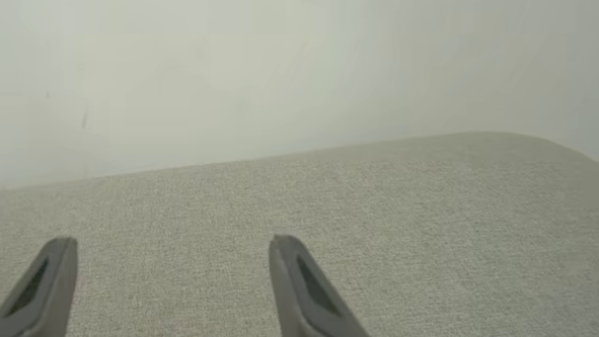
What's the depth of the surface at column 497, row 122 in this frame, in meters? 0.602 m
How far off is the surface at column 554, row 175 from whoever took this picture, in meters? 0.380 m
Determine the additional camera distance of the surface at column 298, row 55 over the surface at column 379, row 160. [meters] 0.119 m
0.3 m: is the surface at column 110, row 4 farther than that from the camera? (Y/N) Y
